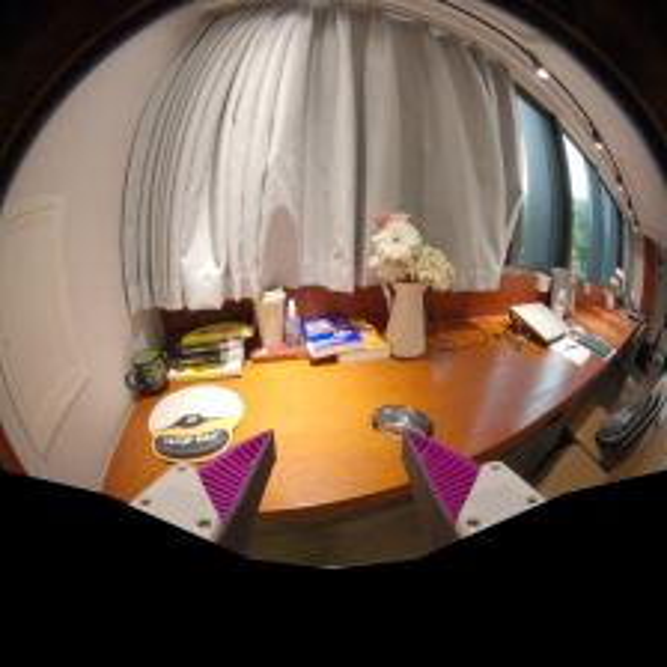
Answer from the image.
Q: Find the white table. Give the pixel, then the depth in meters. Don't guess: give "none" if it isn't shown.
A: none
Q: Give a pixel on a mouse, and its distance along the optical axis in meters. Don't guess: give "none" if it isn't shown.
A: (400,421), 0.446 m
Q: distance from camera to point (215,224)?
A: approximately 0.513 m
